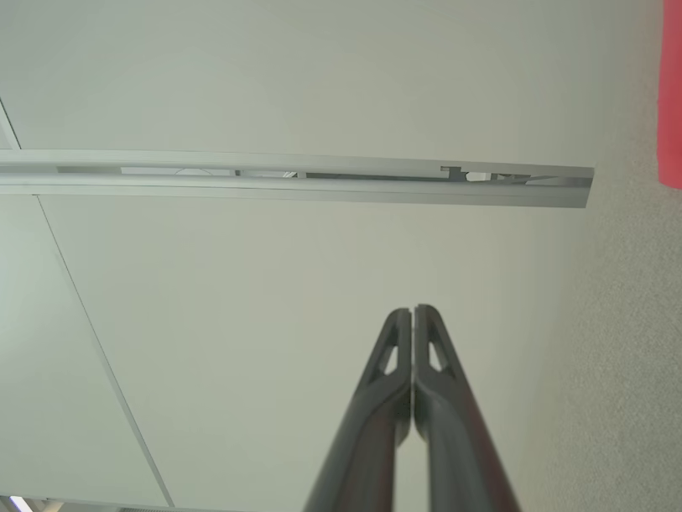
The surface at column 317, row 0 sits 63.4 cm from the camera.
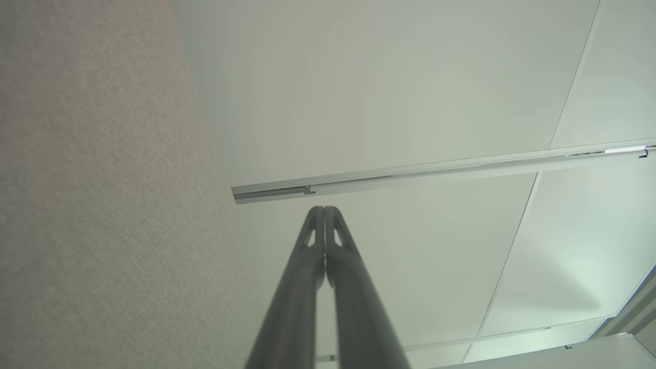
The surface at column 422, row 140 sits 70.7 cm from the camera.
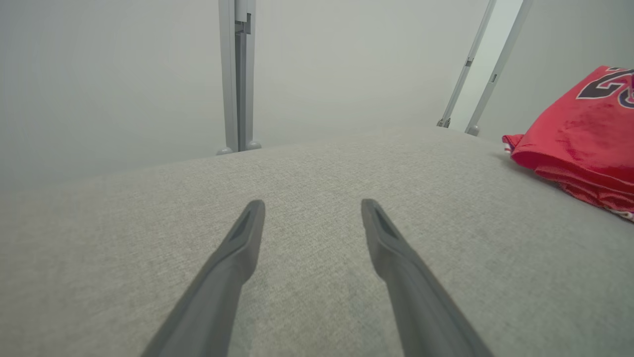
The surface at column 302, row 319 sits 10.9 cm from the camera.
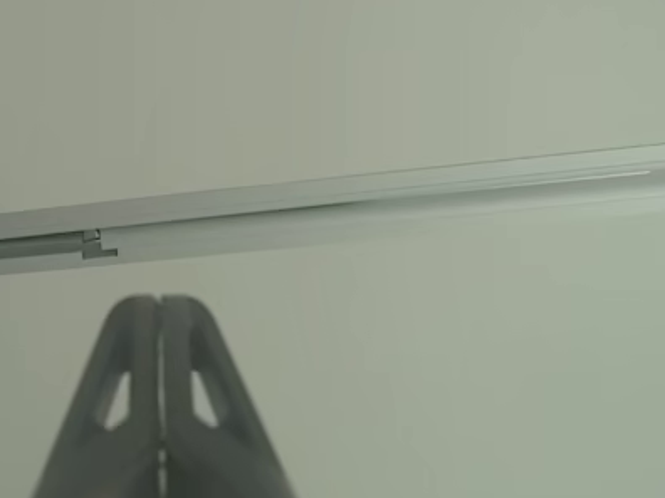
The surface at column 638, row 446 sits 100.8 cm from the camera.
